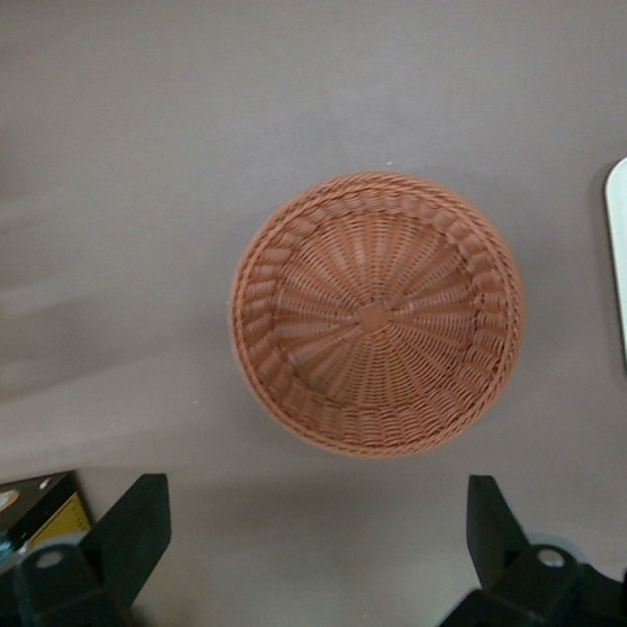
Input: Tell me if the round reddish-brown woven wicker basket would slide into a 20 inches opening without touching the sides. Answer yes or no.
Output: yes
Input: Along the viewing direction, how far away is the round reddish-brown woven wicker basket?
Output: approximately 21.5 inches
